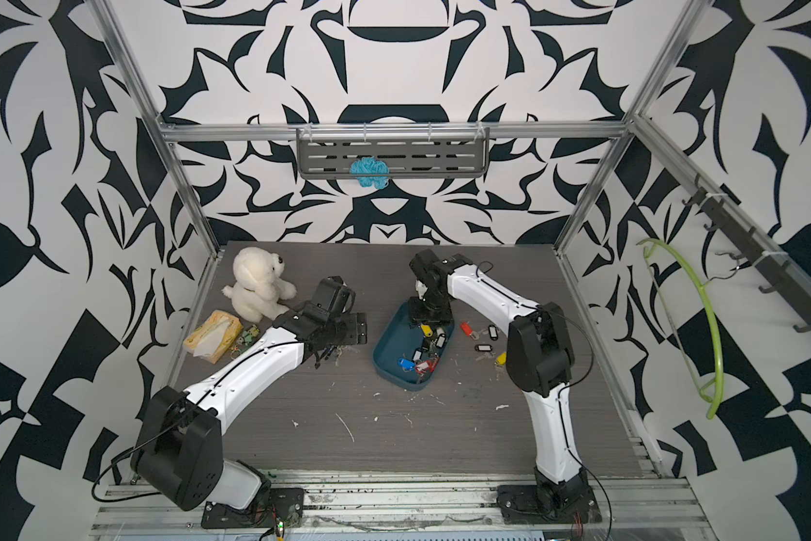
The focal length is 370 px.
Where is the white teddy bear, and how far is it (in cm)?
(258, 291), 92.3 cm
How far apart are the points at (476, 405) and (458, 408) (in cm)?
4.5
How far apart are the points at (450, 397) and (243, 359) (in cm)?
57.2
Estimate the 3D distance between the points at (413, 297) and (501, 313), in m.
0.315
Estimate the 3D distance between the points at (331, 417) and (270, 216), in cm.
64.9
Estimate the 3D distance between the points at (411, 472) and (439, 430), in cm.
11.6
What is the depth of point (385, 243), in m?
1.235
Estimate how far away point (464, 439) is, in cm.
84.7
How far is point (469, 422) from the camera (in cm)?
87.1
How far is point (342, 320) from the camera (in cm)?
77.2
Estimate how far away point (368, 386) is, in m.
0.923
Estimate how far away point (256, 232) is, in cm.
121.4
